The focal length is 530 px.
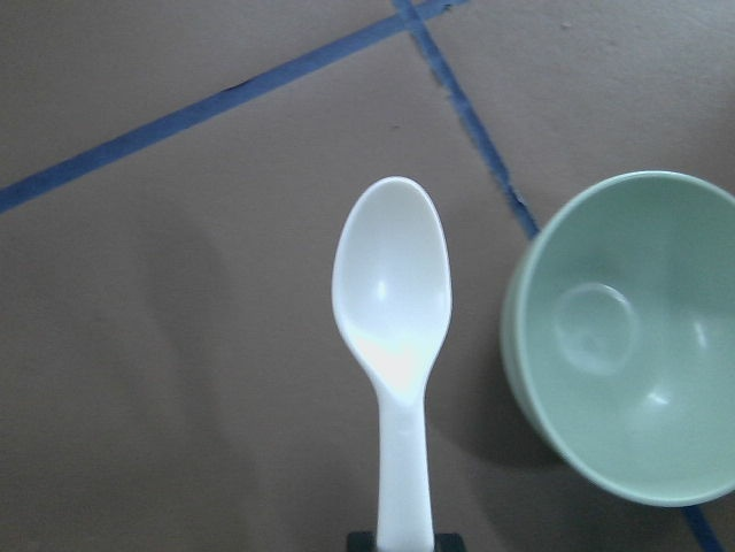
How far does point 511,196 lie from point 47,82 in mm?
237

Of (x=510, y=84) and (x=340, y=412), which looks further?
(x=510, y=84)

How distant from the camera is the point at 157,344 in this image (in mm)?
245

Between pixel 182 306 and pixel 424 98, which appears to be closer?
pixel 182 306

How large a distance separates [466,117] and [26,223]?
0.22 metres

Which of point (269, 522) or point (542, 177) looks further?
point (542, 177)

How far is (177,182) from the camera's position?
259mm

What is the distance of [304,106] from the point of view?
0.896 ft

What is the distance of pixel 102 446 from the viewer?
235 mm

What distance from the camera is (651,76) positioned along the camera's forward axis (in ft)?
0.99

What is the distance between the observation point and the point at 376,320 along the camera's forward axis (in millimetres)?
184

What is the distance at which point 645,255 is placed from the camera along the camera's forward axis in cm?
26.8

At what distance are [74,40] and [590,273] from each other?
11.14 inches

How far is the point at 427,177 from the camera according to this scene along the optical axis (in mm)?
277

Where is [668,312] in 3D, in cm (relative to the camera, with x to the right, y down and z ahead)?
(15.4, 1.7, 27.4)

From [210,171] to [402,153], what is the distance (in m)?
0.10

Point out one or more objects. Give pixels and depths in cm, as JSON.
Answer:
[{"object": "spoon", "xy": [392, 308], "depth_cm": 18.7}, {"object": "empty bowl", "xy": [628, 335], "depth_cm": 27.7}]

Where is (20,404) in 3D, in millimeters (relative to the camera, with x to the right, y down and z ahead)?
(-152, 55, 233)
